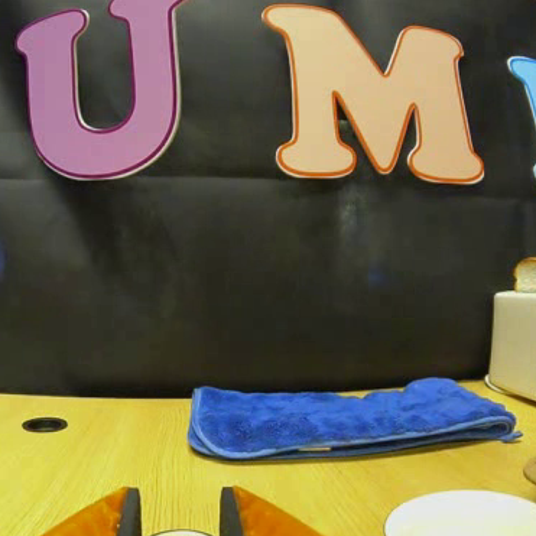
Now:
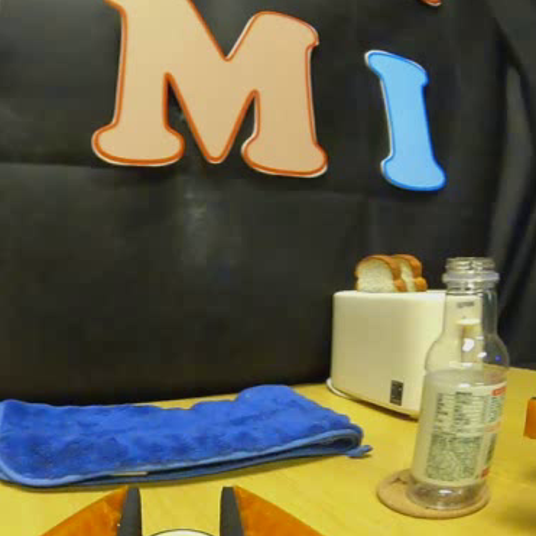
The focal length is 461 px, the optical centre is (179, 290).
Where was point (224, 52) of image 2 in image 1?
[381, 69]
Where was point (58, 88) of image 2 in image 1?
[235, 107]
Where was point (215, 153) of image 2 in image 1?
[384, 164]
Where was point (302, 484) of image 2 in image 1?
[462, 463]
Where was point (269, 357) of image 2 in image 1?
[437, 351]
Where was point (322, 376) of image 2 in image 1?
[482, 371]
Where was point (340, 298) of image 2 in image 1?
[499, 298]
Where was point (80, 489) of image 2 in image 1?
[271, 461]
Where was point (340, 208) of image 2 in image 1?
[497, 212]
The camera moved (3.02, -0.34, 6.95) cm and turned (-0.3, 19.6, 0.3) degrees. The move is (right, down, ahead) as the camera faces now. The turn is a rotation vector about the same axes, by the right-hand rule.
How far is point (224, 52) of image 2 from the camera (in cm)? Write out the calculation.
In image 1: (381, 69)
Lens distortion: too large to triangulate
Depth by eye ≈ 59.4 cm
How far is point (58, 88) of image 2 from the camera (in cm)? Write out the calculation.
In image 1: (235, 107)
Lens distortion: too large to triangulate
Depth by eye ≈ 53.5 cm
